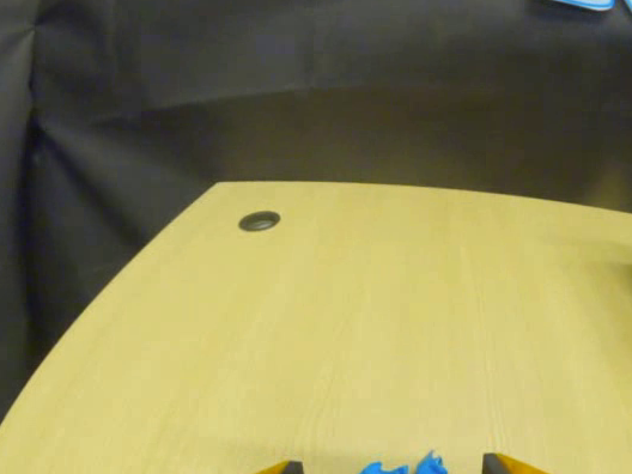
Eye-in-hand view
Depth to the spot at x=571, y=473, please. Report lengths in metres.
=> 0.145
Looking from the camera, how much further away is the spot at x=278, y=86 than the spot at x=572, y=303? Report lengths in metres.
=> 0.241
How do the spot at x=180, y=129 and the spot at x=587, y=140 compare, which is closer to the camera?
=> spot at x=587, y=140
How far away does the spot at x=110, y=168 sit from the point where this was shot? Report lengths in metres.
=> 0.688
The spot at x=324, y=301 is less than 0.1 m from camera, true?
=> Nope
